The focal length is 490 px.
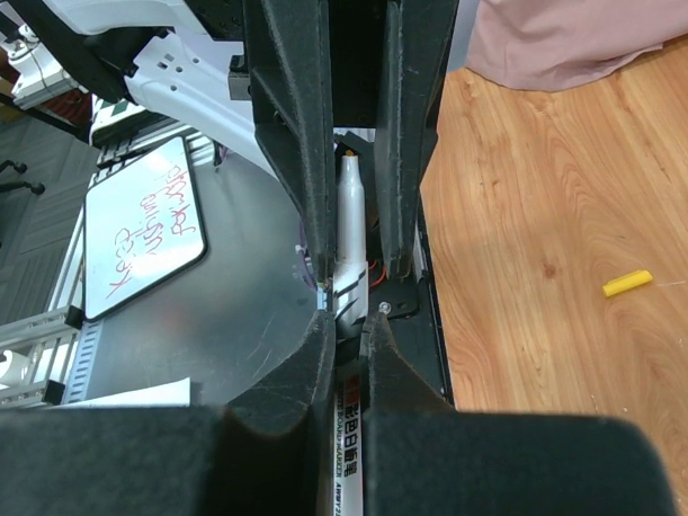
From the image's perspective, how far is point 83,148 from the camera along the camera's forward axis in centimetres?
282.6

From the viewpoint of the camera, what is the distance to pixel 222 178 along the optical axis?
75.8cm

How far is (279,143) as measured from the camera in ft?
0.557

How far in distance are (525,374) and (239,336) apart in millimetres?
329

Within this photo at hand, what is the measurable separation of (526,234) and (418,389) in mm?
449

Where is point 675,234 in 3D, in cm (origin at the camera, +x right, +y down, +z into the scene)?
(31.0, -2.2, 43.0)

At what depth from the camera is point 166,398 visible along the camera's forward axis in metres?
0.574

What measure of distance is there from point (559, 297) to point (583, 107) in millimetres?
247

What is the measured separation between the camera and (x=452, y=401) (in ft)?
1.463

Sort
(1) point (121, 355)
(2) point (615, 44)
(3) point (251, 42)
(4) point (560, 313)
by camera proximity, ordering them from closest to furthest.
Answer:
(3) point (251, 42), (4) point (560, 313), (2) point (615, 44), (1) point (121, 355)

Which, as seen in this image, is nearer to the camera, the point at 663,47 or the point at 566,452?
the point at 566,452

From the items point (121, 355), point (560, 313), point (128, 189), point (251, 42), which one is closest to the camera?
point (251, 42)

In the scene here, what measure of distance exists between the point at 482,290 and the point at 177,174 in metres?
0.542

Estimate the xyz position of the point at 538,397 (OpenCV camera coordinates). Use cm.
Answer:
(17.1, 12.2, 41.2)

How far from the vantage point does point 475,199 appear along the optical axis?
21.42 inches

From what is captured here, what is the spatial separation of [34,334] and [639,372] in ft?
2.502

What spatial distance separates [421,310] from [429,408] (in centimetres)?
43.0

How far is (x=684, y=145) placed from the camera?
0.470m

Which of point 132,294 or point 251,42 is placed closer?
point 251,42

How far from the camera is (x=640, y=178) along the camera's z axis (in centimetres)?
47.3

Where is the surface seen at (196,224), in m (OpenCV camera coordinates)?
(-0.212, -0.048, 0.715)

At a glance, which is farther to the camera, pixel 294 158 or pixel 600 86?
pixel 600 86

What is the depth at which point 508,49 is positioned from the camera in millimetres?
601
